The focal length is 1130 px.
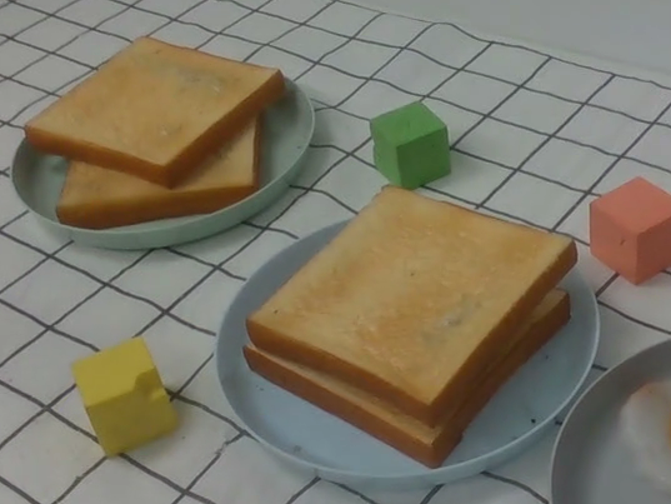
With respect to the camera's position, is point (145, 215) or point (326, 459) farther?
point (145, 215)

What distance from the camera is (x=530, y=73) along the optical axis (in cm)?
74.0

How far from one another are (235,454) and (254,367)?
4.8 centimetres

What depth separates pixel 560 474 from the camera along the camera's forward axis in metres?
0.467

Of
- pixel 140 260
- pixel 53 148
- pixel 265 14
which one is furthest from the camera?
pixel 265 14

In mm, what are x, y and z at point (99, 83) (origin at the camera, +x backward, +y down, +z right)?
(-742, -108, -151)

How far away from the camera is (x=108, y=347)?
1.962 ft

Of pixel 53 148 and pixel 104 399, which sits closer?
pixel 104 399

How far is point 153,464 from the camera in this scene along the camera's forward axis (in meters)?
0.532

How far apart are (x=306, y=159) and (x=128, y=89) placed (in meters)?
0.126

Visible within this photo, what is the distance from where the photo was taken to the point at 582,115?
2.271 ft

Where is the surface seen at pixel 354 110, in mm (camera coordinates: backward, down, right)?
(-737, -92, 12)

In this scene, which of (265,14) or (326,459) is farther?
(265,14)

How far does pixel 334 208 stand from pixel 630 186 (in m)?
0.174

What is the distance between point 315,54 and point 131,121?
16.0cm

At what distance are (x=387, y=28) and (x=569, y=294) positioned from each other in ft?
1.084

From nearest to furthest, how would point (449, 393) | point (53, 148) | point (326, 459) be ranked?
1. point (449, 393)
2. point (326, 459)
3. point (53, 148)

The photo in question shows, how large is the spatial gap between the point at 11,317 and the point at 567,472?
1.051 feet

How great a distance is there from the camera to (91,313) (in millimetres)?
622

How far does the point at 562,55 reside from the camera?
2.463 feet

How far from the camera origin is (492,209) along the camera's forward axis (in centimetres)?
63.6

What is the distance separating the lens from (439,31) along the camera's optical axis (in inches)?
31.47

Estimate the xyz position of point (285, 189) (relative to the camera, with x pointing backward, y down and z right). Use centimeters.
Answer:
(-67.6, -3.7, -2.9)
